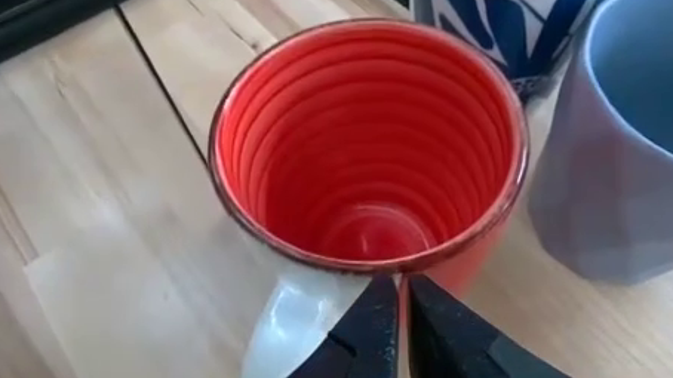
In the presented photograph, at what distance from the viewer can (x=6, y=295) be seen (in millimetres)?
275

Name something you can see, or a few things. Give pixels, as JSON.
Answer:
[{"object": "red mug", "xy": [368, 151]}]

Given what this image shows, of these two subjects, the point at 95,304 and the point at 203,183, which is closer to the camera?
the point at 95,304

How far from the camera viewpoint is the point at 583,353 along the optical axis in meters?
0.196

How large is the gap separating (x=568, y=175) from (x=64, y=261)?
27.2cm

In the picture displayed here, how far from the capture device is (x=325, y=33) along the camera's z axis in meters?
0.156

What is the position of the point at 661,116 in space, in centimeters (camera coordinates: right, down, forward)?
(14.5, -3.2, 20.8)

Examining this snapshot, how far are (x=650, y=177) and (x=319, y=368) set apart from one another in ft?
0.411

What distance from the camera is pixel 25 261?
0.936ft

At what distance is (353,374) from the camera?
0.061m

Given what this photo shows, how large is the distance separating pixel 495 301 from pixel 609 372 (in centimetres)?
5.4

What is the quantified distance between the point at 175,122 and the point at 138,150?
31 mm

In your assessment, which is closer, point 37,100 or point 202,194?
point 202,194

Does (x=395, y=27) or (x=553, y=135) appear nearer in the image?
(x=395, y=27)

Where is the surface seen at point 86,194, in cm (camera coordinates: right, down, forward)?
(-15.6, 0.4, 30.6)

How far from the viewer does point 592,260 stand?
0.197 meters

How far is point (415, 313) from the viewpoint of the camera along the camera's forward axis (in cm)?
8.7

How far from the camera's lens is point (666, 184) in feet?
0.450
